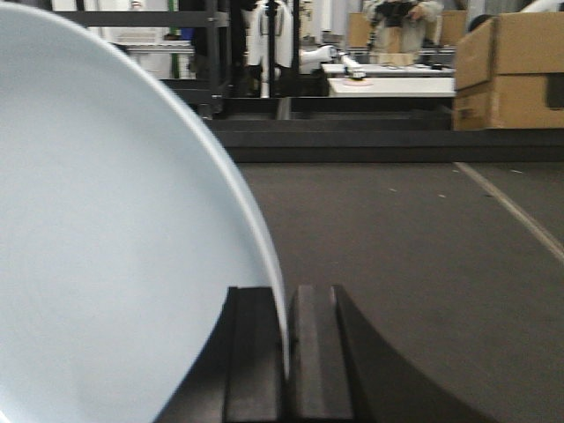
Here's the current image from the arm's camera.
**Roughly how far is the point at 440,167 from the plate seen at 107,248 in the actual scene? No need to be exact.**
Somewhere around 112 cm.

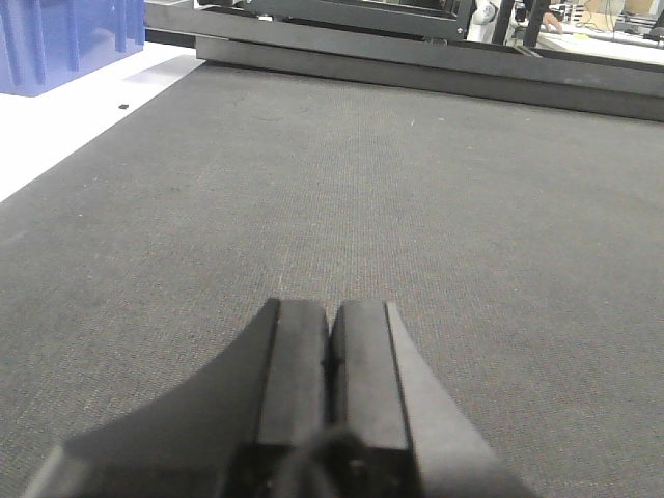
**Roughly how far is the point at 347,374 from the blue plastic bin seen at 65,39 in the actual scene? No need to be exact.**
Somewhere around 81 cm.

